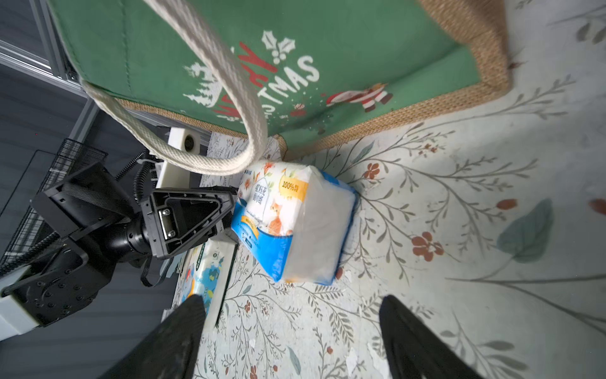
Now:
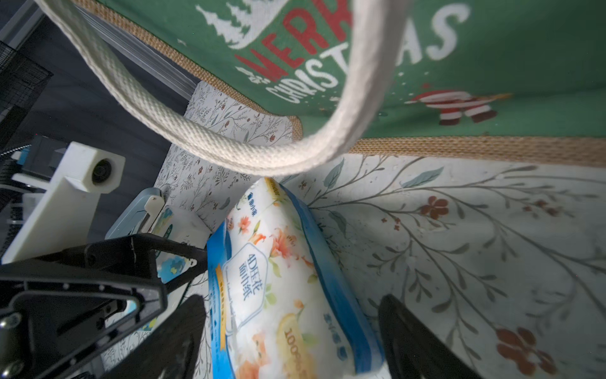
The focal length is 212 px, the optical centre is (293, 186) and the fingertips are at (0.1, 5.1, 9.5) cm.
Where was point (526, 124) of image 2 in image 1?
[410, 96]
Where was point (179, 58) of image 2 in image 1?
[185, 119]
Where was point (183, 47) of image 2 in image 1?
[185, 113]
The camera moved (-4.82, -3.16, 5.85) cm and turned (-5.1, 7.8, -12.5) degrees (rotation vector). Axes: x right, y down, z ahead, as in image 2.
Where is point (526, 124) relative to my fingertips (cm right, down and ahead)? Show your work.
Same point in image 1: (410, 96)
Lens distortion: small
Without the rotation = (410, 96) rotated by (5.1, -7.8, 12.5) degrees = (396, 104)
Disparity in x = 396 - 526 = -130 px
Pixels from centre = 396 - 293 = 103 px
Depth = (focal length * move right - pixels from centre * move ahead) / disparity = (212 * (-4.82) - 103 * 5.85) / (-130) = (-1021.84 - 602.55) / (-130) = -1624.39 / (-130) = 12.5 cm
Right of the camera ≈ 13.8 cm
Down from the camera ≈ -3.4 cm
Offset = (right, down, depth) - fingertips = (13.8, -3.4, 12.5) - (0.1, 5.1, 9.5) = (13.7, -8.5, 3.0) cm
Is that point where the fingertips would close? no
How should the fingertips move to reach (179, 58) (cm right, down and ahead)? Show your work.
Same point in image 1: (185, 119)
Lens distortion: small, but non-square pixels can throw off triangulation
Estimated depth ≈ 16.1 cm
Right of the camera ≈ -8.7 cm
Down from the camera ≈ -9.0 cm
Offset = (right, down, depth) - fingertips = (-8.7, -9.0, 16.1) - (0.1, 5.1, 9.5) = (-8.8, -14.1, 6.6) cm
Is that point where the fingertips would close? no
